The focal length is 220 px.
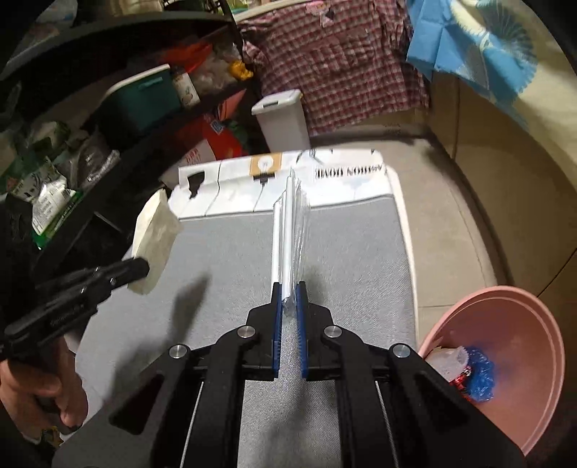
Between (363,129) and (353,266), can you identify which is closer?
(353,266)

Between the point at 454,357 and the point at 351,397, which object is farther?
the point at 454,357

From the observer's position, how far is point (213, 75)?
2.369 feet

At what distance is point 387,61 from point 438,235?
0.768 metres

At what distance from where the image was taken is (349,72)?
2.526ft

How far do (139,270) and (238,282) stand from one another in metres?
0.116

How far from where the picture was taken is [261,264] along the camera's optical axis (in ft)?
0.842

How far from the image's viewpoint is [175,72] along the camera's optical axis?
468 mm

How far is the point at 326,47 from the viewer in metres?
0.701

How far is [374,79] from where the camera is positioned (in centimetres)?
75.8

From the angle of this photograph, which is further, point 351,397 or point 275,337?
point 275,337

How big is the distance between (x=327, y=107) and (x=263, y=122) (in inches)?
13.26

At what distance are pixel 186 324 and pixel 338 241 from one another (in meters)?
0.200

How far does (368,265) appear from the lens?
0.207 metres

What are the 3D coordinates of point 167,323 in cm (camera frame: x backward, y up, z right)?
(-22.9, -10.8, -15.0)

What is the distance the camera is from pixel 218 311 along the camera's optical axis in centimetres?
22.6

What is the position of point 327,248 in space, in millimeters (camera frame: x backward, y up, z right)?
(-241, -14, 44)
